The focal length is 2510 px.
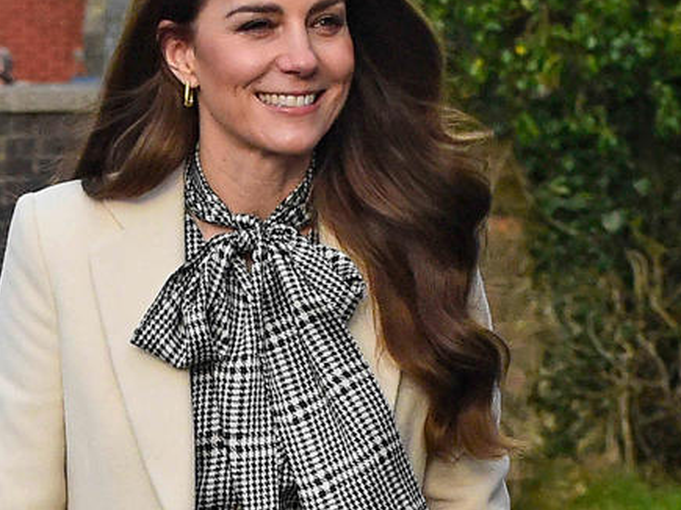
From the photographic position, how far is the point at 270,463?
3412 millimetres

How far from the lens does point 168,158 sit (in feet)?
12.0

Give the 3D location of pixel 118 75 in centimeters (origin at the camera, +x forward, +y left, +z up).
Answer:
(375, 33, 27)

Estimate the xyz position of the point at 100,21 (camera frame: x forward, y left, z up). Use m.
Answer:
(20.22, 1.93, 1.89)

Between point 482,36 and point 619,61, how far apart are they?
515mm

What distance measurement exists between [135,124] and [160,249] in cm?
22

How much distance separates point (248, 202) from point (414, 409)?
1.26 ft

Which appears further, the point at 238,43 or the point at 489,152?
the point at 489,152

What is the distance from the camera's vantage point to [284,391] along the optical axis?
3.46 m

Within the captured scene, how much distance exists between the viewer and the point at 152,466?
11.1ft

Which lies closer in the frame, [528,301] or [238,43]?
[238,43]

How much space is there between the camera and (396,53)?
374 centimetres

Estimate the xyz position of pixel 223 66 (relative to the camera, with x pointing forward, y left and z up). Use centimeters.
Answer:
(353, 16, 27)

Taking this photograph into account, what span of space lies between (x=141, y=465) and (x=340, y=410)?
11.1 inches

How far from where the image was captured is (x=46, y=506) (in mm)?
3509

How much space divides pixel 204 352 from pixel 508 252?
6.22 m

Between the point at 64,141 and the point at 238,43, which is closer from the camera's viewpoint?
the point at 238,43

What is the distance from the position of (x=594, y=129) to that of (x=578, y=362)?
1.04 meters

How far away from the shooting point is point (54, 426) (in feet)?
11.5

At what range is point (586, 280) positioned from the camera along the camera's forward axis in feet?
33.5

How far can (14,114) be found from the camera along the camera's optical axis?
8860mm
